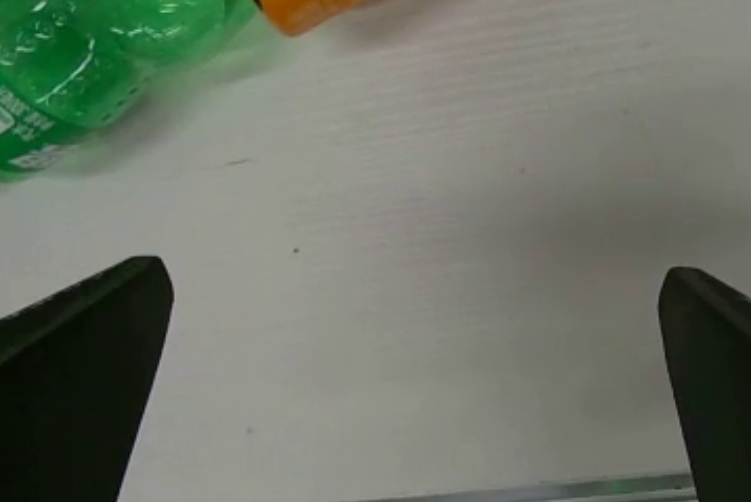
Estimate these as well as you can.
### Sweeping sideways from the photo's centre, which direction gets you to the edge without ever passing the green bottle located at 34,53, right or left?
right

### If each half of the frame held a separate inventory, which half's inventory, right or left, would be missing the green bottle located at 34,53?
right

